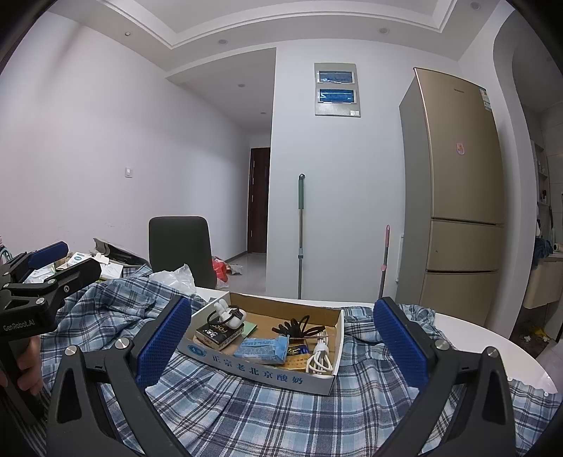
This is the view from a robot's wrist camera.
[INFO] nearest pick (the blue tissue pack at pixel [260, 348], the shallow cardboard box at pixel [267, 369]): the shallow cardboard box
[INFO] viewer distance to the point at [234, 257]: 393 centimeters
[INFO] 3D distance between the blue tissue pack at pixel [260, 348] and the shallow cardboard box at pixel [267, 369]: 4 centimeters
